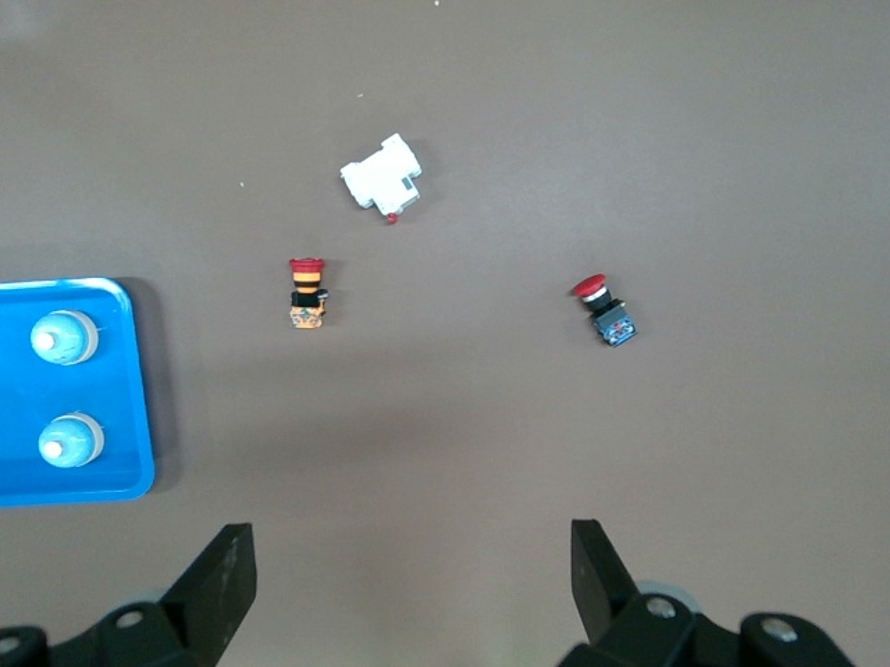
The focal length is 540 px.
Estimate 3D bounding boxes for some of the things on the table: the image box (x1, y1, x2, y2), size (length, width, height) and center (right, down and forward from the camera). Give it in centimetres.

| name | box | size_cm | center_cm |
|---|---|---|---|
| small toy figure | [573, 274, 637, 347] | [8.1, 3.8, 3.3] | [17.8, -2.7, 60.0] |

